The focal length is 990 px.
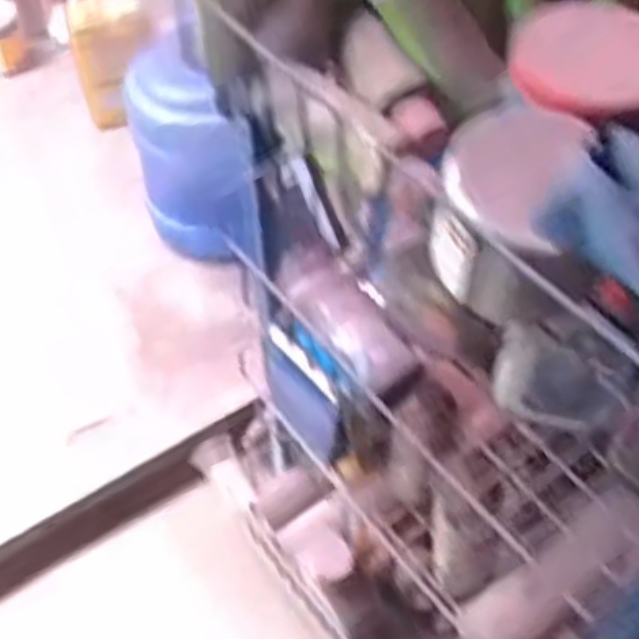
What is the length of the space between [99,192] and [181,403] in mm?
535

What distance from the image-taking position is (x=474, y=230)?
1.795 ft

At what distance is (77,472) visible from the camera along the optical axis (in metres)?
1.682

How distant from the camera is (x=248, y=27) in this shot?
657 millimetres

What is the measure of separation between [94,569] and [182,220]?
0.599 meters

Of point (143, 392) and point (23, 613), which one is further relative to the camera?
point (143, 392)

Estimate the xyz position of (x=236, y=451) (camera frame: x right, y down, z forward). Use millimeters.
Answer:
(-127, 202, 1524)

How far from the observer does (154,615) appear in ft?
4.697

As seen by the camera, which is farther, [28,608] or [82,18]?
[82,18]

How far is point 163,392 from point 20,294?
0.393 m

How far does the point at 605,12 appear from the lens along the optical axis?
0.633 metres

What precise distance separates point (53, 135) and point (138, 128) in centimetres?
47.4

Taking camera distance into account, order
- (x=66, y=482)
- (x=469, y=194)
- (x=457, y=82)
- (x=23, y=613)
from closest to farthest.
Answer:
(x=469, y=194) < (x=457, y=82) < (x=23, y=613) < (x=66, y=482)

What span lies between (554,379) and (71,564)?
2.901ft

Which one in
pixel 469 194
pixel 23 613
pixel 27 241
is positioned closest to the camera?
pixel 469 194

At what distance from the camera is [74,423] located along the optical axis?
172.4 centimetres

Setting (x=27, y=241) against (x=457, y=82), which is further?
(x=27, y=241)

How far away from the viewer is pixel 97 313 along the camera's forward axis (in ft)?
5.951

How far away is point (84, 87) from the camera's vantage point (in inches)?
81.37

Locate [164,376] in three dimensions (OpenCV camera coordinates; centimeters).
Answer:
(-26.7, 9.7, 170.5)

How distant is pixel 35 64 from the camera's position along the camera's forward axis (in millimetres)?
2108

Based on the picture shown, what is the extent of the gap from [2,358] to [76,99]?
602 mm

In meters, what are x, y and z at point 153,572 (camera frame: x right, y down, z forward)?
(-0.241, 0.366, 1.446)
